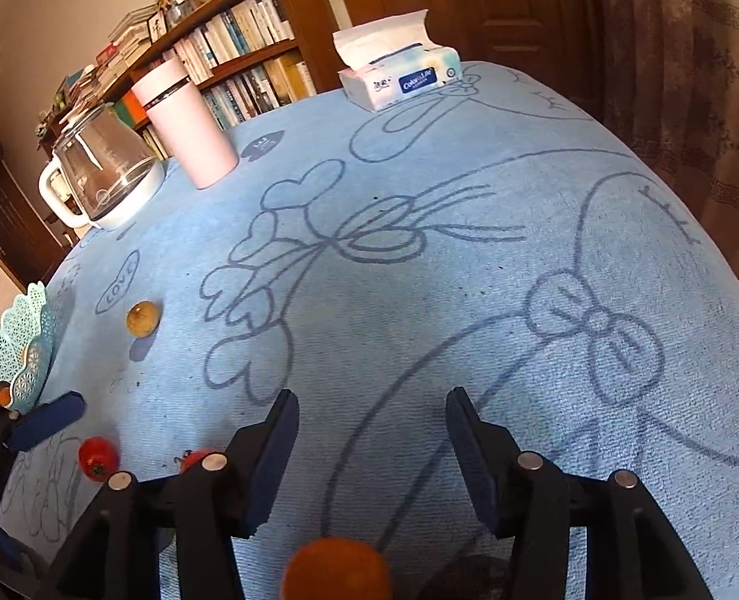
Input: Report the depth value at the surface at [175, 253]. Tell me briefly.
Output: The scene depth at the surface at [175, 253] is 27.4 cm.
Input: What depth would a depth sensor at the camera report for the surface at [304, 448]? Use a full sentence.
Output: The surface at [304, 448] appears at a camera distance of 13.2 cm.
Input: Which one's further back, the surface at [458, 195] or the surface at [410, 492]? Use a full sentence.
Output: Looking at the surface at [458, 195] and the surface at [410, 492], the one further back is the surface at [458, 195].
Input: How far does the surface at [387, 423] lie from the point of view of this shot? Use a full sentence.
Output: The camera is separated from the surface at [387, 423] by 12.9 cm.
